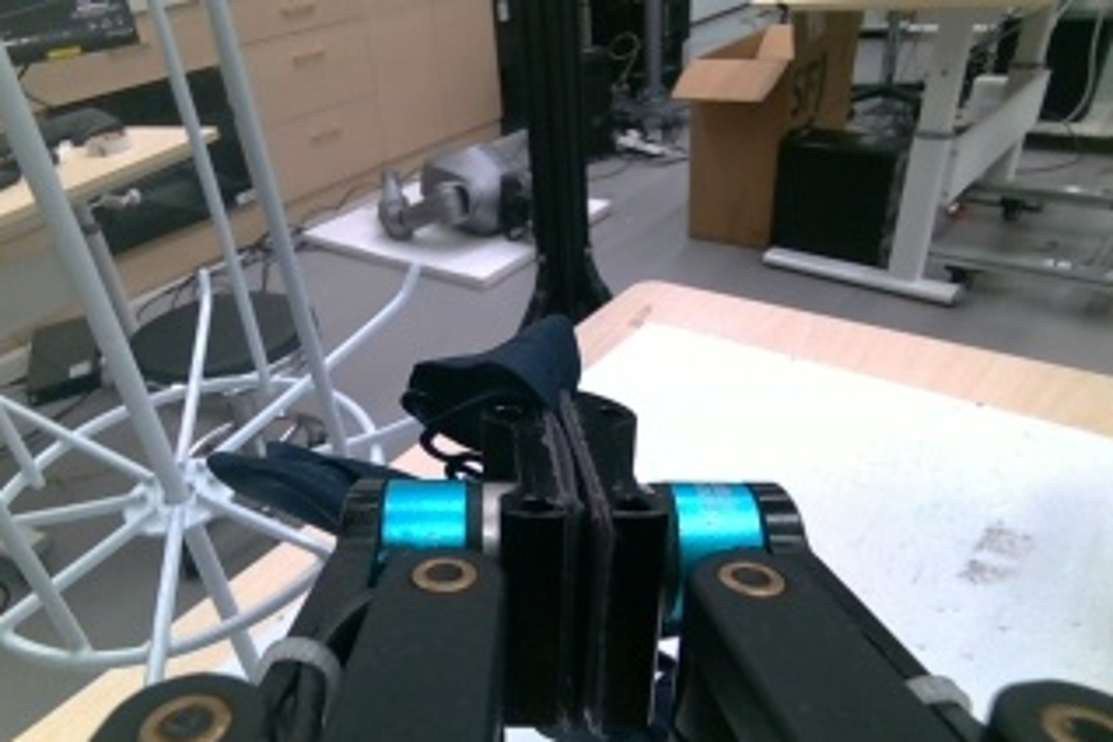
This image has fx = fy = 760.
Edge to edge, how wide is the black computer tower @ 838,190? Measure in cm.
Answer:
About 31.7 cm across.
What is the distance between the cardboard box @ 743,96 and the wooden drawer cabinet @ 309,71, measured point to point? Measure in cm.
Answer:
I'd say 152.1 cm.
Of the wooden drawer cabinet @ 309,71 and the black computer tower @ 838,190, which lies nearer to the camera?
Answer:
It looks like the black computer tower is nearer.
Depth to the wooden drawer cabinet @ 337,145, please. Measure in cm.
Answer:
The depth is 287.0 cm.
